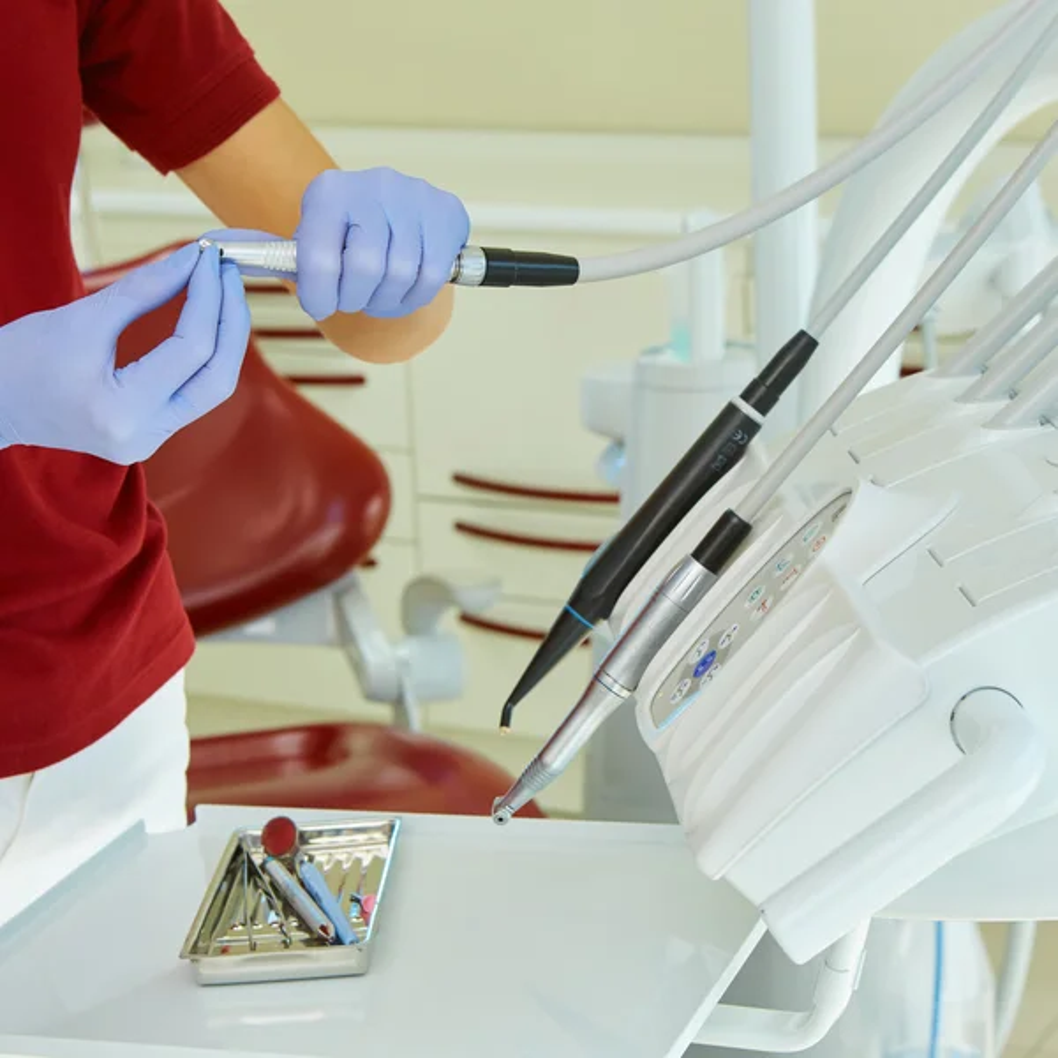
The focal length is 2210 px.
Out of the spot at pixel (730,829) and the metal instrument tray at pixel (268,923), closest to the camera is the spot at pixel (730,829).
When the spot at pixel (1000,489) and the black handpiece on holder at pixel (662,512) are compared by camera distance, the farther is the black handpiece on holder at pixel (662,512).
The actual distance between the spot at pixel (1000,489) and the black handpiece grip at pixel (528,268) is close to 0.26 meters.
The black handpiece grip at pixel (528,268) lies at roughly 1.07 meters from the camera.
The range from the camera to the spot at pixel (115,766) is 1.41 meters.
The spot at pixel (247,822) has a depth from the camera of 1.19 meters.
